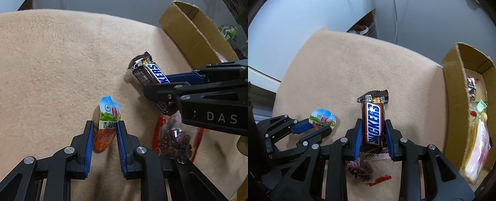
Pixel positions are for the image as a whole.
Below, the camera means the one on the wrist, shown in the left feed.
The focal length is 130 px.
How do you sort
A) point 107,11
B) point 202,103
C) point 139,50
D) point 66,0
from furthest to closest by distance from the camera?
point 107,11
point 66,0
point 139,50
point 202,103

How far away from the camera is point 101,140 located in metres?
0.111

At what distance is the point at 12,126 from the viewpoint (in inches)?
3.80

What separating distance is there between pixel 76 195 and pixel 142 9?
0.735 meters

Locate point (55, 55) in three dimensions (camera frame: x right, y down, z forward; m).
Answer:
(-0.081, -0.054, 0.138)

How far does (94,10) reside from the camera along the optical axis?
541 millimetres

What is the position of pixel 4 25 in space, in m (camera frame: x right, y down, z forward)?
(-0.180, -0.114, 0.117)

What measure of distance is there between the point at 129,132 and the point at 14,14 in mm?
255

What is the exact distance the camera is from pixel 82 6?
1.650ft

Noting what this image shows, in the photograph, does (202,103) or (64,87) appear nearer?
(202,103)

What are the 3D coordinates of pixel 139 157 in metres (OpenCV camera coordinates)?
(0.010, 0.035, 0.078)

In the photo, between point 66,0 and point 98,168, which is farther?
point 66,0

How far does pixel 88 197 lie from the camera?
104 mm

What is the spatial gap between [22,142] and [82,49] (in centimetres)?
13.0

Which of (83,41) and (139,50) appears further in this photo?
(139,50)

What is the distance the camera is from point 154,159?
74 mm

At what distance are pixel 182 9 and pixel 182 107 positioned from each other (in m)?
0.277

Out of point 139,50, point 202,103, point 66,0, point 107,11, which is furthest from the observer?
point 107,11

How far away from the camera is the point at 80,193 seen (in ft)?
0.337

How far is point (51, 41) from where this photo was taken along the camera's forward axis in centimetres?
14.1

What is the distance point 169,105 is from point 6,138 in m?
0.175

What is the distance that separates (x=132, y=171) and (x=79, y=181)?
0.070m

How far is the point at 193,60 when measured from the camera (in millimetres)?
219
